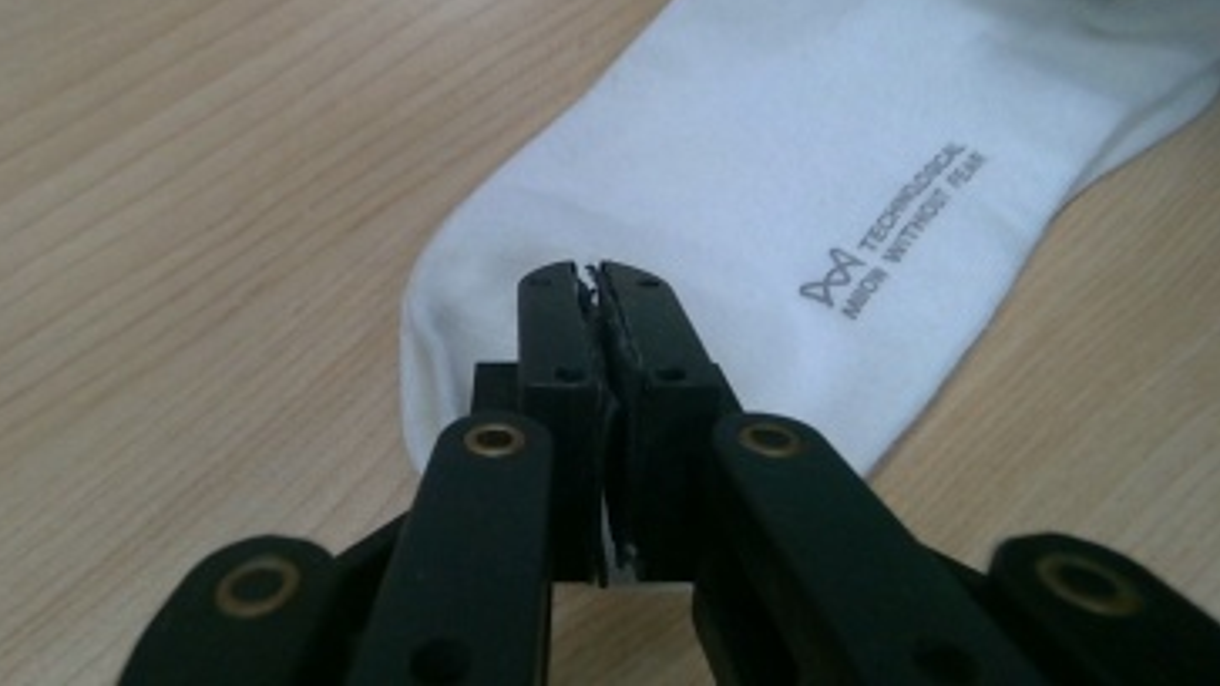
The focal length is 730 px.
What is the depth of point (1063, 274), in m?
0.132
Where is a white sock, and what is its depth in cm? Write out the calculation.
Pixel: (825, 156)
Endpoints: (640, 41), (961, 352)
Apparent size = √((961 − 640)² + (352 − 41)²) = 447 px
True size ≈ 8.9 cm
Depth = focal length × true size ÷ apparent size = 730 × 8.9 ÷ 447 = 14.5 cm
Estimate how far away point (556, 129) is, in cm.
15.1
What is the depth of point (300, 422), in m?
0.127
